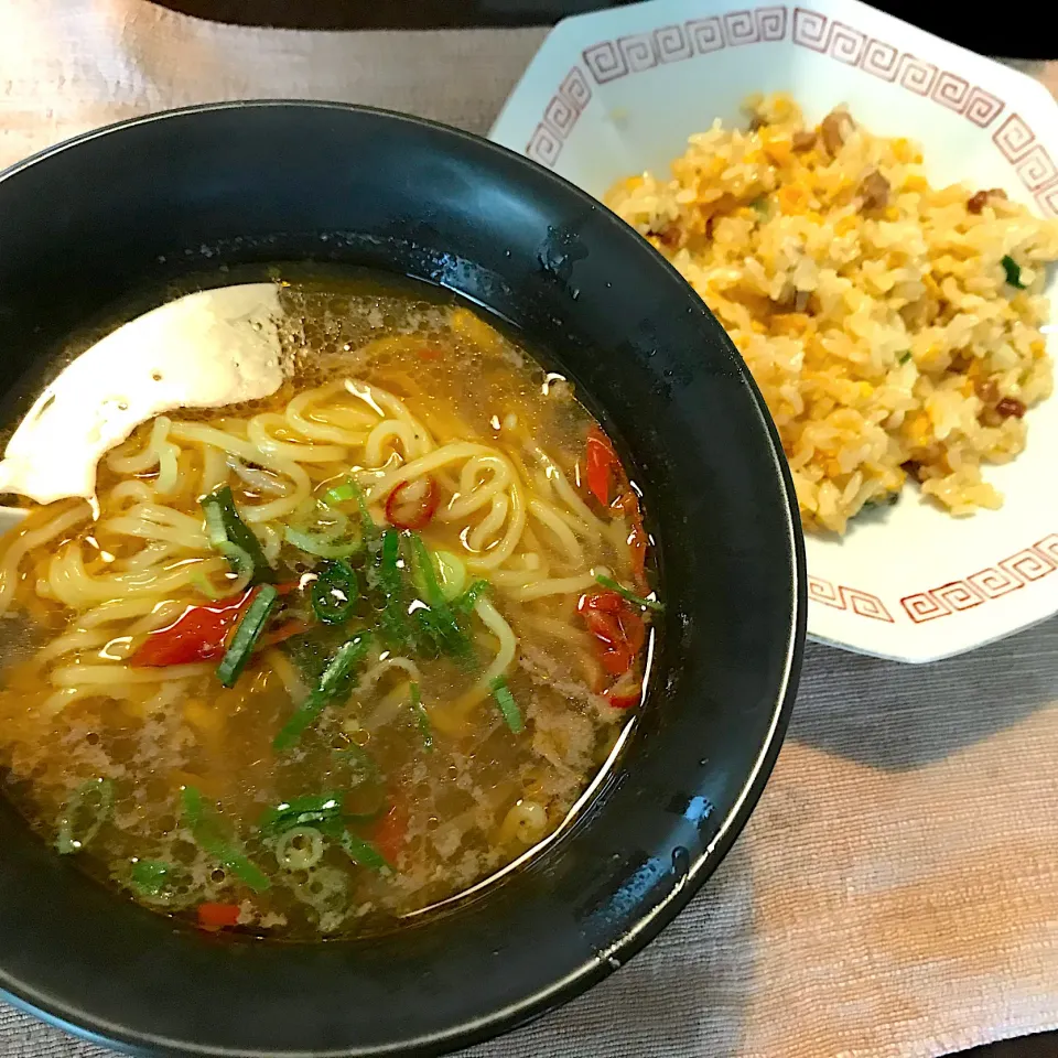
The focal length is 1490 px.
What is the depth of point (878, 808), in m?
0.37
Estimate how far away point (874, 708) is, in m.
0.38
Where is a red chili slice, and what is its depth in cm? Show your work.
Pixel: (204, 632)
Endpoints: (129, 660), (297, 585)
Size in pixels = √((297 − 129)² + (660 − 585)²) = 184 px
True size ≈ 3.9 cm
Distance from the camera = focal length × true size ÷ size in pixels = 1490 × 3.9 ÷ 184 = 31.6 cm
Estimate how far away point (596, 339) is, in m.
0.33
